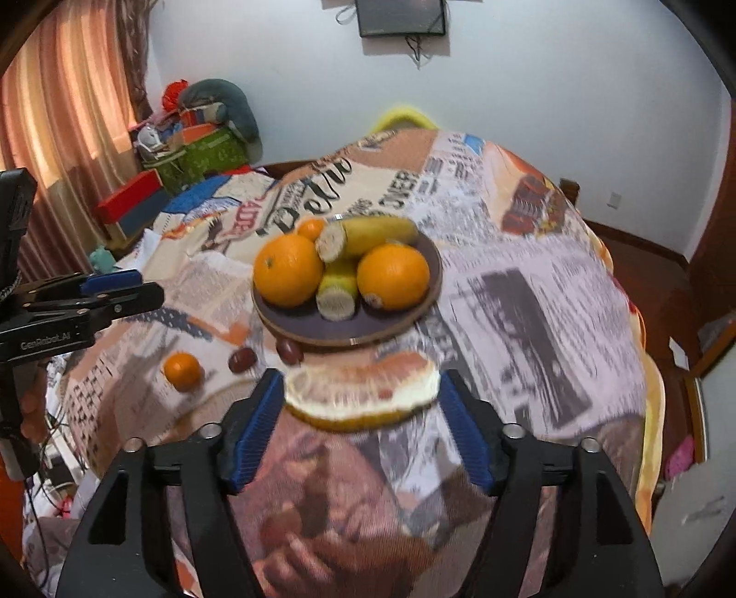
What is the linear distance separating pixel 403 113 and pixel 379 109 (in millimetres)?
128

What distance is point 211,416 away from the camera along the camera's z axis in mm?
190

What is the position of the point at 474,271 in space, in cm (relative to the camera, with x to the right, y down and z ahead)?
(11.9, -3.5, 27.8)

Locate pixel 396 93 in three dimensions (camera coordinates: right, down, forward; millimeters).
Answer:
(181, -1045, 1111)

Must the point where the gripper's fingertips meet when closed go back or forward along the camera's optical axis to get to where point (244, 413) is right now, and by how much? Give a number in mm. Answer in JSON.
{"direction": "back", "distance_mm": 45}

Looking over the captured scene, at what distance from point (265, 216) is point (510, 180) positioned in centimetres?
44.6

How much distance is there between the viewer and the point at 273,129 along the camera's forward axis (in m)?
1.402

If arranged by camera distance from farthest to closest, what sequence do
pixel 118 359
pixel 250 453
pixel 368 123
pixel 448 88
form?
pixel 368 123
pixel 448 88
pixel 118 359
pixel 250 453

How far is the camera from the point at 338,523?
13.4 centimetres

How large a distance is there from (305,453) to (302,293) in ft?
0.435

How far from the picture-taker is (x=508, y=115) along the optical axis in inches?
39.86

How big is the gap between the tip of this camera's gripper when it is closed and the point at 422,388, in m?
0.069

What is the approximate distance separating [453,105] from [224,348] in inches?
56.33

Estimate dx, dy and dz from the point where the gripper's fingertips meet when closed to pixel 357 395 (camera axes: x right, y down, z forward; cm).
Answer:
(-0.3, 2.3, 5.1)

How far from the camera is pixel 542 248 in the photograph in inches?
12.22

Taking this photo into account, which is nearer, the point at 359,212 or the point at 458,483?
the point at 458,483

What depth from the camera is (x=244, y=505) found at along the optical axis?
14.0 cm

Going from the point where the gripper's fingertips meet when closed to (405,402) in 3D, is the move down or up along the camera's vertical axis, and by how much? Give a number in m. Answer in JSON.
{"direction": "down", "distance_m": 0.026}

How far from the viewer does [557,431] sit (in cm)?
16.9

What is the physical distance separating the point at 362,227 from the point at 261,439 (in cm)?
19.8

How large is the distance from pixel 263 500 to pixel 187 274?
28.5cm

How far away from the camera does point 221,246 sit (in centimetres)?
33.8

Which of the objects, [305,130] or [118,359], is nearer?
[118,359]

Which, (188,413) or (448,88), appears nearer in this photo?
(188,413)

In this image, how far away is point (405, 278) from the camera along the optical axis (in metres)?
0.224

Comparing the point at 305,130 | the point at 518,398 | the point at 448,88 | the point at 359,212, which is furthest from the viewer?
the point at 305,130

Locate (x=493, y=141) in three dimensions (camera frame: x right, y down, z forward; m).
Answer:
(0.676, -0.823, 1.147)
